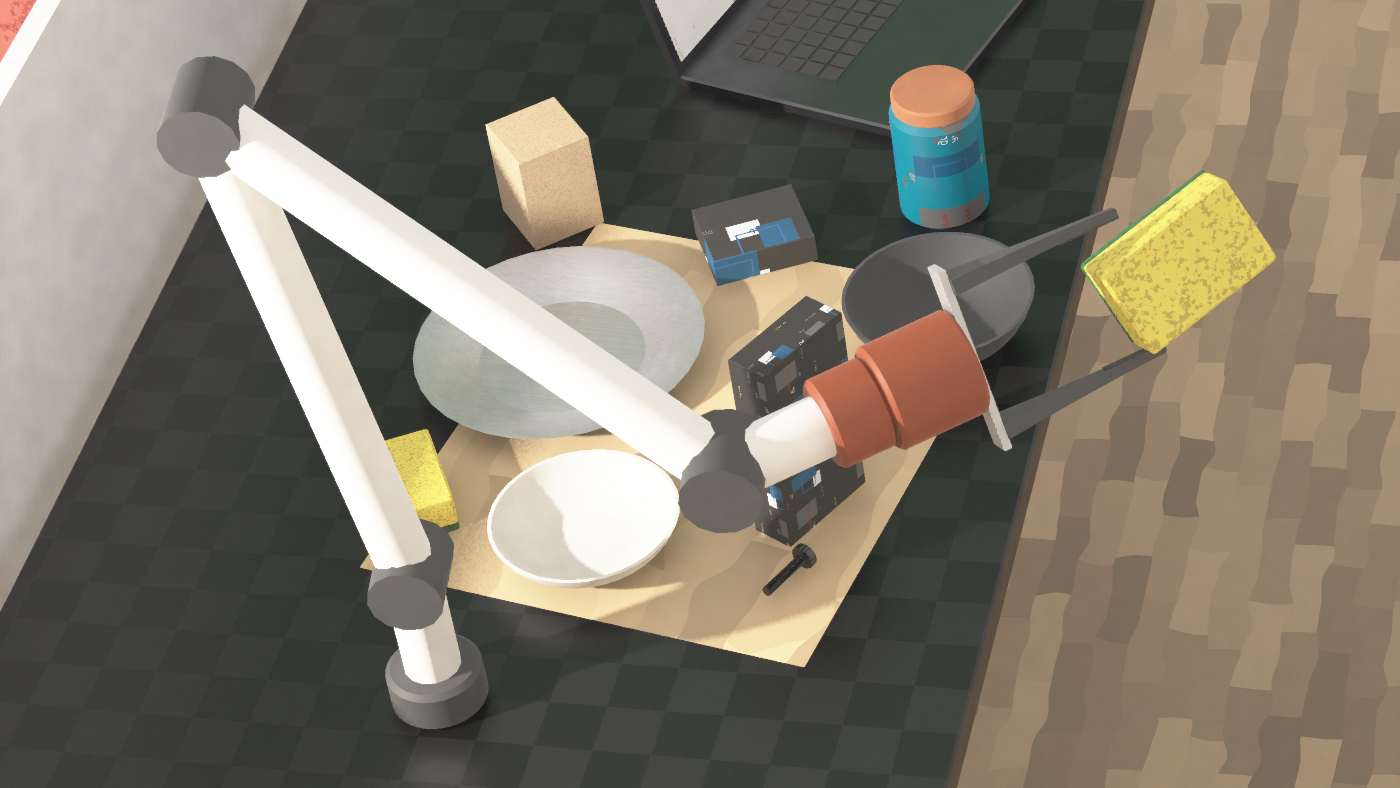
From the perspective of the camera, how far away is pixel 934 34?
350.4 cm

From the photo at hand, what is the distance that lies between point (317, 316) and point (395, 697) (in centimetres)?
34.9

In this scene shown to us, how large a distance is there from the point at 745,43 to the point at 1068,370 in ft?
3.10

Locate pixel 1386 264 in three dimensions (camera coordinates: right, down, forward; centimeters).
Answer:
(74.1, -14.0, 442.2)

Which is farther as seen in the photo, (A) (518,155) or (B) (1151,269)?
(A) (518,155)

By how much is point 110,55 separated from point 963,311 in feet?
2.38

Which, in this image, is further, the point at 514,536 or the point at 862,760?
the point at 514,536

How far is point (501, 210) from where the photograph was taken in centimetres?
341.8

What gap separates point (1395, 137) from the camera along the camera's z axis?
4.58 meters

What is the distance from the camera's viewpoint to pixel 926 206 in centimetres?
330.3

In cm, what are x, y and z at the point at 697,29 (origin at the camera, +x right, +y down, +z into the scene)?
(-0.2, -31.4, 352.3)

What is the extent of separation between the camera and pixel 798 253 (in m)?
3.30

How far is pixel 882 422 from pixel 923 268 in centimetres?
65.2

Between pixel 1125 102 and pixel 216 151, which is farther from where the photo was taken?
pixel 1125 102

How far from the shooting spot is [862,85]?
11.361 feet

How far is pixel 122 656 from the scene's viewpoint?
3069 millimetres

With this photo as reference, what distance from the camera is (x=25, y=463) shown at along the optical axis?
322.0 cm

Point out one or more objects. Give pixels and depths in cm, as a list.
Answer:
- plate (590,301): 330.5 cm
- bowl (911,294): 324.7 cm
